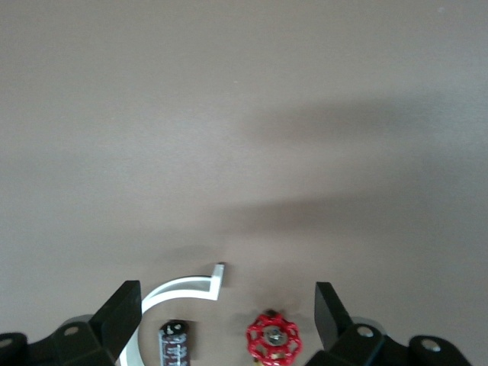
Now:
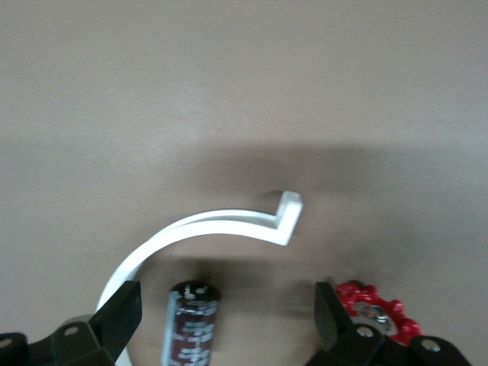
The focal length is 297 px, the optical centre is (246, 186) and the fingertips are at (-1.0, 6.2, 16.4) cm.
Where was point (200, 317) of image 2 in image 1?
[176, 344]
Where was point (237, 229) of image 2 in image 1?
[188, 293]
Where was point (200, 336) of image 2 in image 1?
[178, 355]
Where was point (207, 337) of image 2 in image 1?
[183, 354]
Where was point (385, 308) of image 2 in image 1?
[283, 328]
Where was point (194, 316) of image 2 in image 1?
[173, 344]
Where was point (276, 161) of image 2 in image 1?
[208, 245]
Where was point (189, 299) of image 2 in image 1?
[169, 334]
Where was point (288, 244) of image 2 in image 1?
[218, 299]
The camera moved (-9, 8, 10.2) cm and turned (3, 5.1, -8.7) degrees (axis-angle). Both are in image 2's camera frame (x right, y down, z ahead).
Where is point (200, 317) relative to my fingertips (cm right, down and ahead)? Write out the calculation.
Match in image 1: (176, 344)
Lens distortion: small
Without the rotation = (176, 344) rotated by (-3, -5.1, 8.7) degrees = (119, 354)
Shift in x = 119 - 200 = -81 px
Pixels from centre = 119 - 246 = -127 px
Depth = (focal length · move right - pixels from centre · move ahead) / shift = (297 · (-9) - (-127) · 10.2) / (-81) = (-2673 - (-1295.4)) / (-81) = -1377.6 / (-81) = 17.0 cm
Right of the camera = (x - centre x) · depth / focal length = (200 - 246) · 17.0 / 297 = -2.6 cm
Down from the camera = (y - centre y) · depth / focal length = (317 - 186) · 17.0 / 297 = 7.5 cm
From the fingertips = (right, down, depth) - fingertips = (-2.6, 7.5, 17.0) - (-1.0, 6.2, 16.4) = (-1.6, 1.3, 0.6) cm
Between the fingers? maybe
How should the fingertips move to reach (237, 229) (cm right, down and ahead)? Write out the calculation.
Match in image 1: (188, 293)
Lens distortion: small
Without the rotation = (188, 293) rotated by (-3, -5.1, 8.7) degrees = (141, 301)
Shift in x = 141 - 237 = -96 px
Pixels from centre = 141 - 246 = -105 px
Depth = (focal length · move right - pixels from centre · move ahead) / shift = (297 · (-9) - (-105) · 10.2) / (-96) = (-2673 - (-1071)) / (-96) = -1602 / (-96) = 16.7 cm
Right of the camera = (x - centre x) · depth / focal length = (237 - 246) · 16.7 / 297 = -0.5 cm
Down from the camera = (y - centre y) · depth / focal length = (229 - 186) · 16.7 / 297 = 2.4 cm
From the fingertips = (right, down, depth) - fingertips = (-0.5, 2.4, 16.7) - (-1.0, 6.2, 16.4) = (0.5, -3.8, 0.3) cm
Between the fingers? no
